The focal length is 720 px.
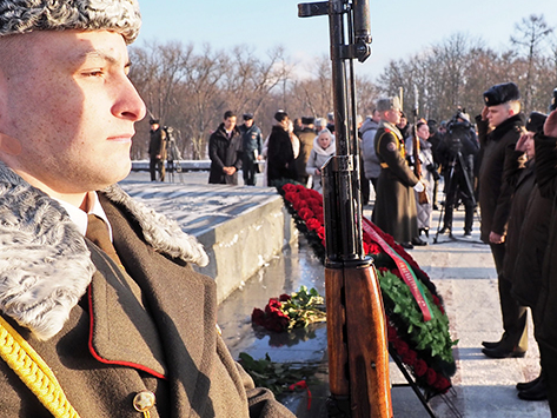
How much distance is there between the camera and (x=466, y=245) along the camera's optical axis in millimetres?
12147

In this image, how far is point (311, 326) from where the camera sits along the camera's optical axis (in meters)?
4.88

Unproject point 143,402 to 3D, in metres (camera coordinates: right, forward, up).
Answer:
(-0.23, 1.29, -0.34)

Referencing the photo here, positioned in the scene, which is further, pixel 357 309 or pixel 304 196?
pixel 304 196

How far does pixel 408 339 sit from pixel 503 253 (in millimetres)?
2402

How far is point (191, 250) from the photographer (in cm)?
163

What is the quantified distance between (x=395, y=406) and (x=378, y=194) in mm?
4117

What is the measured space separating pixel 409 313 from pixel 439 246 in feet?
25.7

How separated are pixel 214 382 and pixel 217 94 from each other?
179ft

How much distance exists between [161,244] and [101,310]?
1.06 feet

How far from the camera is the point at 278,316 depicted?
485cm

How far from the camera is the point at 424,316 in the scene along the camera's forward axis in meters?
4.62

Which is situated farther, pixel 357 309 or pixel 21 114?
pixel 357 309

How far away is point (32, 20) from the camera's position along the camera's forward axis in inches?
50.3

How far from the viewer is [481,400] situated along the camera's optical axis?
530 centimetres

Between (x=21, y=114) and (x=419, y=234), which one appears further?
(x=419, y=234)

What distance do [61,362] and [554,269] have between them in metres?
3.14

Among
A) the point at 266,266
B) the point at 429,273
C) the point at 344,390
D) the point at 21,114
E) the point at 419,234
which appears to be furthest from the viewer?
the point at 419,234

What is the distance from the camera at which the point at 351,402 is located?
171cm

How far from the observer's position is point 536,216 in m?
4.66

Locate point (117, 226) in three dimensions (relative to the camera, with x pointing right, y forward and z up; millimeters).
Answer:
(-339, 1551, -37)

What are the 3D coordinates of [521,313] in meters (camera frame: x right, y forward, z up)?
(2.12, 6.22, -0.91)

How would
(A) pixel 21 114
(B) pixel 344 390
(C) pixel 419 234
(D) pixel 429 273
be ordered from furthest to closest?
1. (C) pixel 419 234
2. (D) pixel 429 273
3. (B) pixel 344 390
4. (A) pixel 21 114
